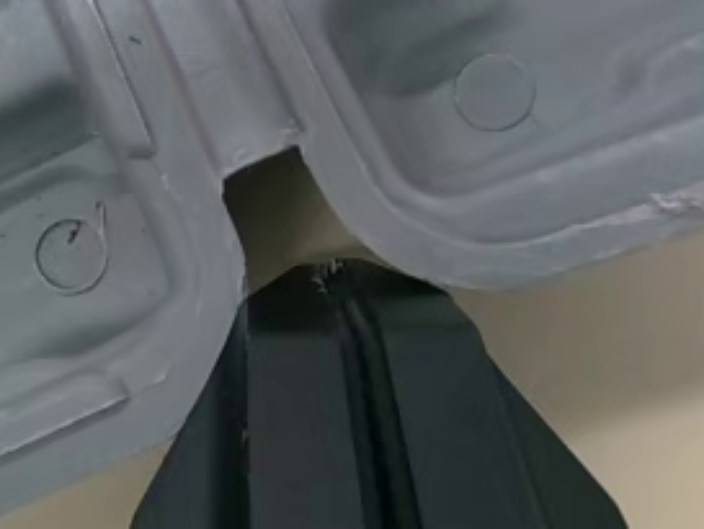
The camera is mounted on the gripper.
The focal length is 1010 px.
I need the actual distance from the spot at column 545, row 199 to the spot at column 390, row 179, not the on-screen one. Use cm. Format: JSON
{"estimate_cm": 1.3}
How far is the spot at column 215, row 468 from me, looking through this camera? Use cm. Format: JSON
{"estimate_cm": 6.8}
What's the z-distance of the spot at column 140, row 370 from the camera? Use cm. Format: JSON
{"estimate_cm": 8.6}
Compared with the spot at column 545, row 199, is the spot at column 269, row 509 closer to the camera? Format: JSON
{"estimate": true}
